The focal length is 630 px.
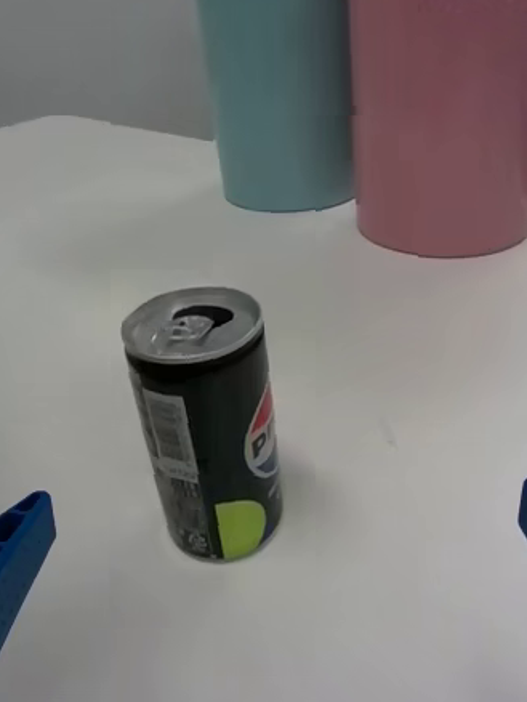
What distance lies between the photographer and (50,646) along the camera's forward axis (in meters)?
0.244

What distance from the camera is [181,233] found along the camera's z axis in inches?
22.97

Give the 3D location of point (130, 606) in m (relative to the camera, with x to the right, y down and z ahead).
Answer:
(-0.053, 0.101, 0.255)

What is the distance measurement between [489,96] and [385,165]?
0.298ft

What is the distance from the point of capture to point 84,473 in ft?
1.057

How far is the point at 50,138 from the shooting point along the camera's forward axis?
93.9 centimetres

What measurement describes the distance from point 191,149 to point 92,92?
3.491 ft

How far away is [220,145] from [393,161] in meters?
0.209

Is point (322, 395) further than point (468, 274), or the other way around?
point (468, 274)

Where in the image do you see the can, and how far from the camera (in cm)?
(204, 425), 22.9 cm

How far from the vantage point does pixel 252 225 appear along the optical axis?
0.585 metres

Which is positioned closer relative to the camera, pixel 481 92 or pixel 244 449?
pixel 244 449

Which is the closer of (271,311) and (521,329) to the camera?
(521,329)

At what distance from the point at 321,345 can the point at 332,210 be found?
239 mm

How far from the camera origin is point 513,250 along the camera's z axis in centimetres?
49.7

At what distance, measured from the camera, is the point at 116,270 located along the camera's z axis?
0.525 meters

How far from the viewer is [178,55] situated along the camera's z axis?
1.882m

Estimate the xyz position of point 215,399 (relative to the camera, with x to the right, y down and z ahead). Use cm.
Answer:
(-1.7, 1.7, 22.4)
